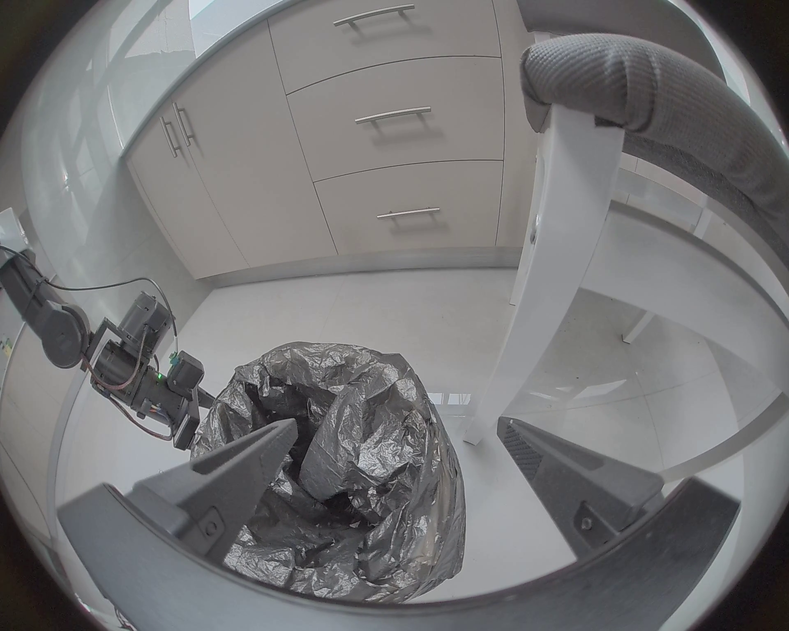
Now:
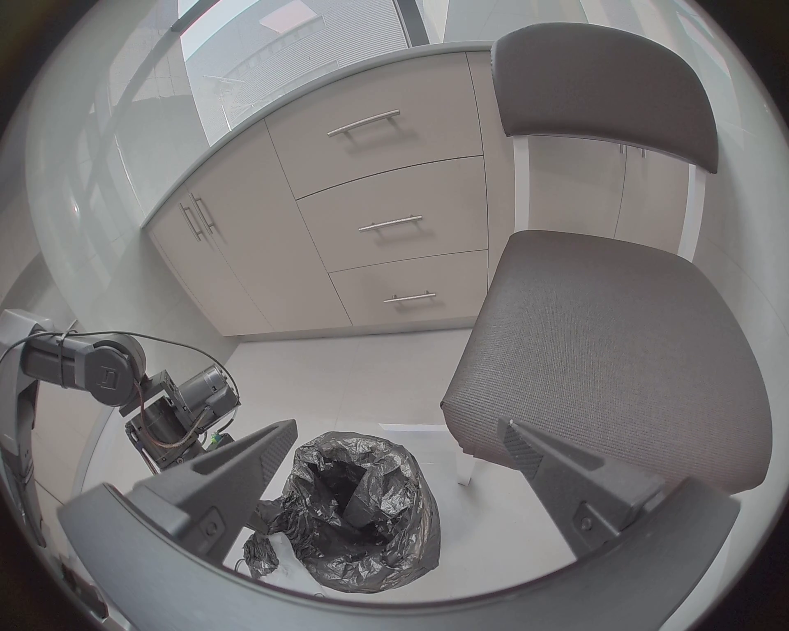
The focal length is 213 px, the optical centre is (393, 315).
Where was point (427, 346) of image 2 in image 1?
[424, 284]
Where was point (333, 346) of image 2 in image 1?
[315, 285]
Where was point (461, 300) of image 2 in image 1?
[468, 224]
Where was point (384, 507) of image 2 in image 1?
[364, 463]
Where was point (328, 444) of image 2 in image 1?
[279, 355]
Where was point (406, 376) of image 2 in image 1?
[398, 314]
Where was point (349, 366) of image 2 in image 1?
[331, 304]
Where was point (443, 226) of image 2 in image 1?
[453, 125]
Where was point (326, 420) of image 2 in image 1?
hidden
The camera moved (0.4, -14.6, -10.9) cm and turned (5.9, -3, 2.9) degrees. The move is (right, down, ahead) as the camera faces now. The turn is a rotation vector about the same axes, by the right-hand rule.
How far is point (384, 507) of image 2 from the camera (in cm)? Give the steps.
In image 1: (364, 463)
Lens distortion: too large to triangulate
Depth by eye ≈ 23.7 cm
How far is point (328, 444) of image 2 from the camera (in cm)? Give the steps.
In image 1: (279, 355)
Lens distortion: too large to triangulate
Depth by eye ≈ 31.1 cm
